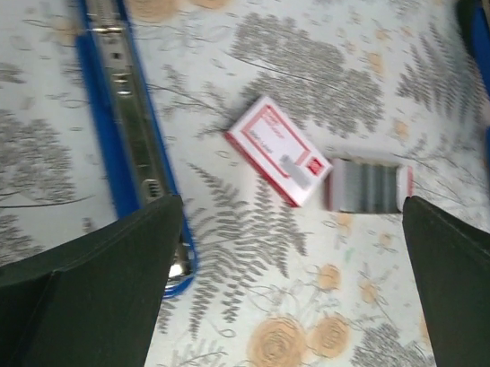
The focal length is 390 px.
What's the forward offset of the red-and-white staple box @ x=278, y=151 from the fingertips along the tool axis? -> Approx. 3.2 in.
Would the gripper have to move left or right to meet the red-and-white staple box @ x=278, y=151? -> Left.
